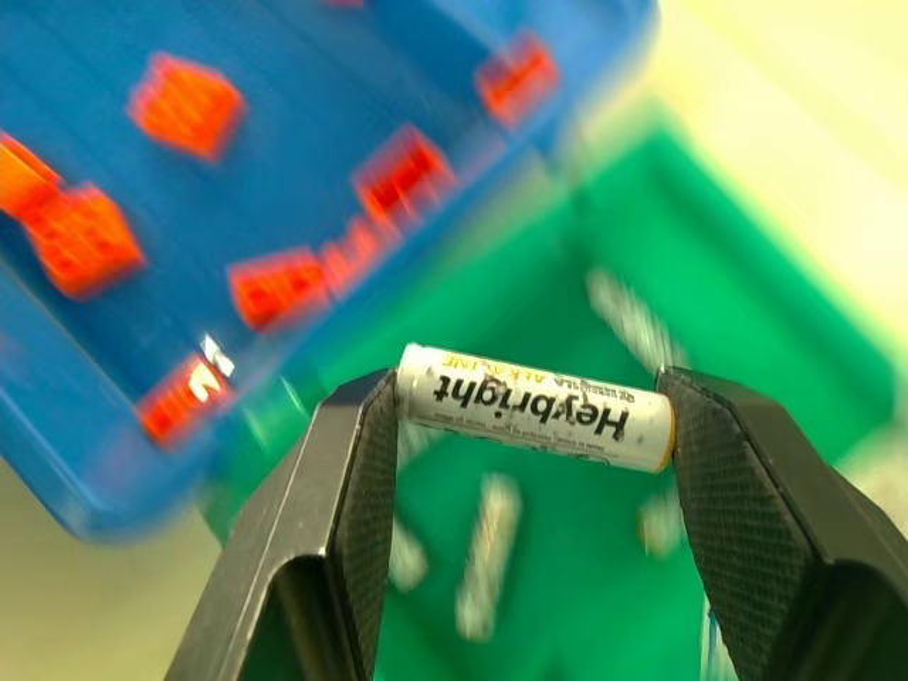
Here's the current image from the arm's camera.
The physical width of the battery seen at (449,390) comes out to 1.3 cm.
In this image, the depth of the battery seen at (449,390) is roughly 9.7 cm.
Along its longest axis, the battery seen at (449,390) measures 4.8 cm.
